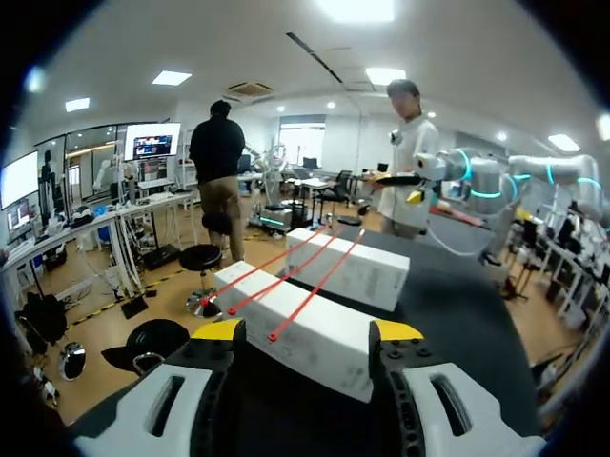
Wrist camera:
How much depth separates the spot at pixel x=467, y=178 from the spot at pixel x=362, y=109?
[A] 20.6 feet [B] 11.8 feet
B

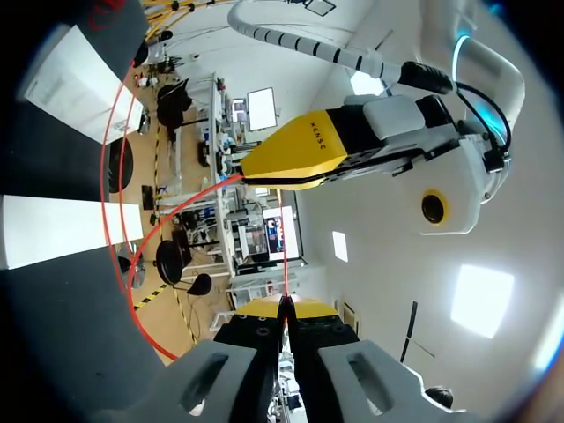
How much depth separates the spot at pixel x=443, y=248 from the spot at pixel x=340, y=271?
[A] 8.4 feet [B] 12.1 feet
A

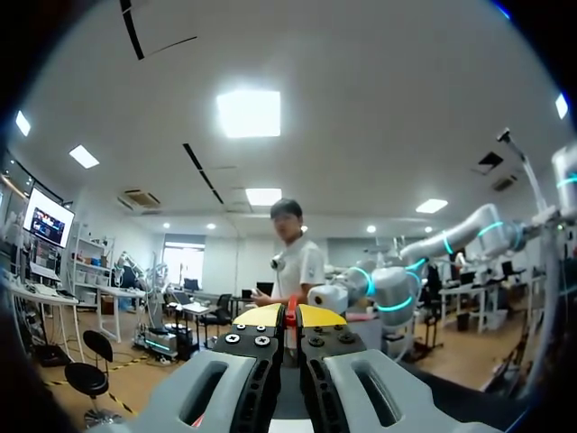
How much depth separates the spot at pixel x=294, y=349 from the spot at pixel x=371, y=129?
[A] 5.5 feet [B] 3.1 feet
B

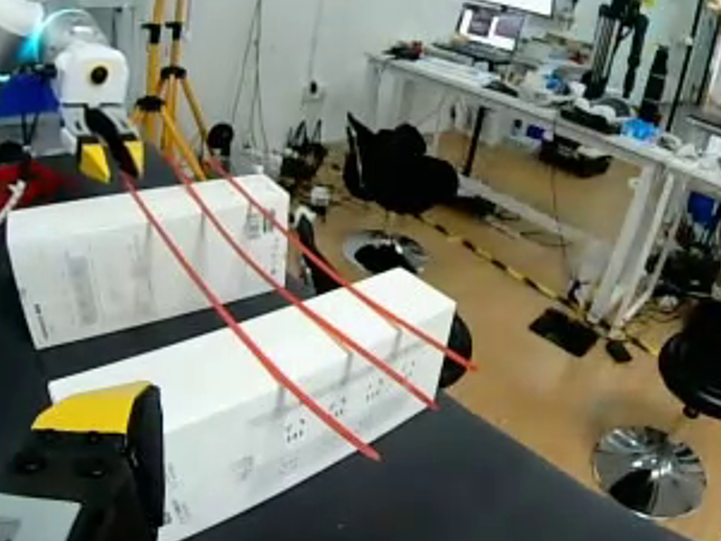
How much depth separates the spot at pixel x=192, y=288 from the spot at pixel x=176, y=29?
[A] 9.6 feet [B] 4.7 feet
B

